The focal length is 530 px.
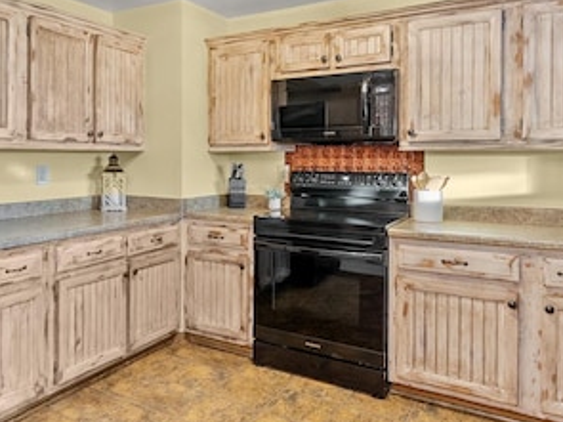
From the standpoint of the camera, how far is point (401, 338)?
10.2ft

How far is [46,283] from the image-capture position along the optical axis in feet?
8.28

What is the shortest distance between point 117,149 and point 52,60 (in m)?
0.80

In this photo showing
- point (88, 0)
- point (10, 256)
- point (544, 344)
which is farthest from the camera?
point (88, 0)

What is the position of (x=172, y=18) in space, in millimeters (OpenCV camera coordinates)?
(-765, -1361, 3534)

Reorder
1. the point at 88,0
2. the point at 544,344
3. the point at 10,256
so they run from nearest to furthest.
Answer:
the point at 10,256, the point at 544,344, the point at 88,0

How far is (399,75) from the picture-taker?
3.33 metres

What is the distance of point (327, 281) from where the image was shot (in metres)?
3.19

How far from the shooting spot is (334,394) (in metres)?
3.12

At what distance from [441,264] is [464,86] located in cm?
102

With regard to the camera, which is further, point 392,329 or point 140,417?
point 392,329

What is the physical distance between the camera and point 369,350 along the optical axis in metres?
3.14

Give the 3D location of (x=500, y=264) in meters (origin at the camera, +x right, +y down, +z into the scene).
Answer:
(1.02, 0.24, 2.91)

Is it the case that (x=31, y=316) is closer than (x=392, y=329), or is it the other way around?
(x=31, y=316)

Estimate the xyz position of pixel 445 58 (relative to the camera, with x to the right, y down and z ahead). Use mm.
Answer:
(903, -890, 3228)

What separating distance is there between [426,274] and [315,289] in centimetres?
59

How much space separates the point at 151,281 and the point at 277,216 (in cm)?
89

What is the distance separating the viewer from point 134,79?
350cm

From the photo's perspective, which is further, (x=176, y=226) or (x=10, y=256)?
(x=176, y=226)

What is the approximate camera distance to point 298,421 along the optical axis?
2.79 metres

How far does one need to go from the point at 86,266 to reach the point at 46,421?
774mm

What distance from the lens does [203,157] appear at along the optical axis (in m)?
3.86

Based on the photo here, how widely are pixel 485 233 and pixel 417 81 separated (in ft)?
3.12
